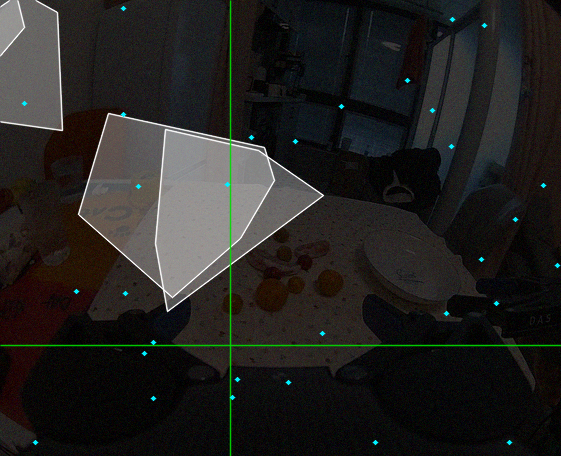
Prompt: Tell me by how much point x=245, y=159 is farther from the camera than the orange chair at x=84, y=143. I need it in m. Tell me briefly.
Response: About 0.839 metres.

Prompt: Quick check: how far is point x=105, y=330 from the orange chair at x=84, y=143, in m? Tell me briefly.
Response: It comes to 1.194 metres.

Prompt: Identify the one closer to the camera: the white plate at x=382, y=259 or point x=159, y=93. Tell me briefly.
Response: It looks like the white plate at x=382, y=259 is nearer.

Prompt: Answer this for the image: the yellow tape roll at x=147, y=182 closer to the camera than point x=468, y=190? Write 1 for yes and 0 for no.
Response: 1

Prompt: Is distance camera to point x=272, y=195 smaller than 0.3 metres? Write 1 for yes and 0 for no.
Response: 0

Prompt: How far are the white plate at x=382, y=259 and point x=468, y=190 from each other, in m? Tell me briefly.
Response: Straight line: 1.188 metres.

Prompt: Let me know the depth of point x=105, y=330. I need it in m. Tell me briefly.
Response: Around 0.076 metres.

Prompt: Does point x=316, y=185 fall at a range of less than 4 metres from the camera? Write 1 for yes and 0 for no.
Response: 1

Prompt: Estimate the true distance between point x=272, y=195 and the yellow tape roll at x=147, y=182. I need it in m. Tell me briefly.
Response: It's about 0.298 metres.

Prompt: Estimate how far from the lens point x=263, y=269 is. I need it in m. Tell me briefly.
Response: Estimated at 0.393 metres.

